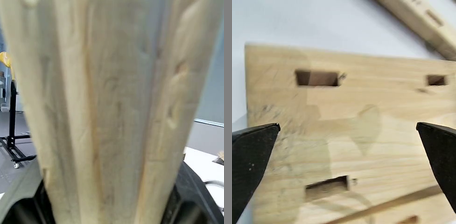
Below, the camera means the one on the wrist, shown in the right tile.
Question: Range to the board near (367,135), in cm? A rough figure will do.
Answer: 13 cm

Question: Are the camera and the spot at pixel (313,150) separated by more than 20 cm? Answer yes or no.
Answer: No

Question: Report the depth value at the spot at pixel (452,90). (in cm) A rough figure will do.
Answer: 18 cm

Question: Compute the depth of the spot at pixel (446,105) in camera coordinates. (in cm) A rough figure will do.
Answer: 17 cm

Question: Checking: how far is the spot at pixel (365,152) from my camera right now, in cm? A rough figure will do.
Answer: 13 cm

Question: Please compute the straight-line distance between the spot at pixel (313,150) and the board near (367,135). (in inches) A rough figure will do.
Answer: 2 in

